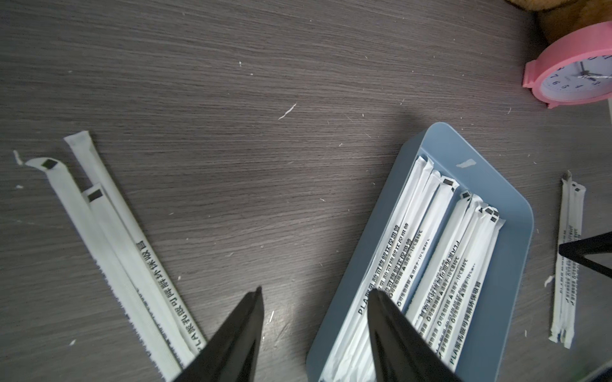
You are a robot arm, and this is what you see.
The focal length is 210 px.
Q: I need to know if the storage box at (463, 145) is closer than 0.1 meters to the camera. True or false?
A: false
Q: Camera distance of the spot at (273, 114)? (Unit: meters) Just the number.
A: 0.198
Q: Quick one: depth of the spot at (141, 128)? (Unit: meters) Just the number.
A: 0.162
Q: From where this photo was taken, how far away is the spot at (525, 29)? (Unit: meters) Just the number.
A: 0.353
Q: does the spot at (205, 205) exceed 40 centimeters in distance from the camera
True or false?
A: false
